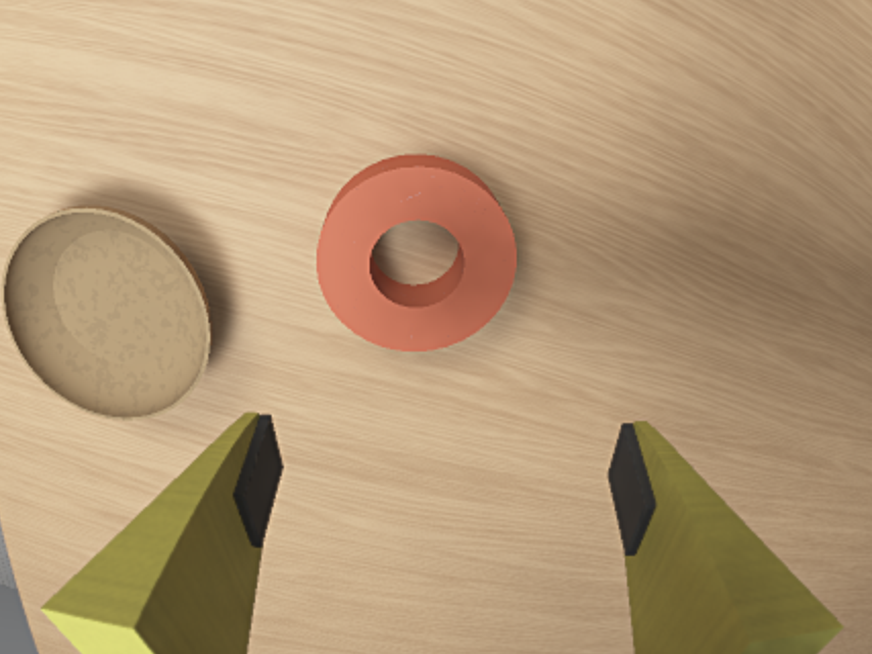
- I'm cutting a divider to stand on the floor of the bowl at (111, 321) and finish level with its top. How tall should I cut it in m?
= 0.018
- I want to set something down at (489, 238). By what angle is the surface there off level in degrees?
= 0
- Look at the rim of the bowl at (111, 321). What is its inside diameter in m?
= 0.085
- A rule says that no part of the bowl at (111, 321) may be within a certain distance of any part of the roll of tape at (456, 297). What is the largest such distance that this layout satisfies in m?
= 0.041
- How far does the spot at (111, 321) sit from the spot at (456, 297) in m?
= 0.137
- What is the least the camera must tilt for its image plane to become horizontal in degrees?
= 29
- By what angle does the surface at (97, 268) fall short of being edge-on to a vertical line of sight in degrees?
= 90
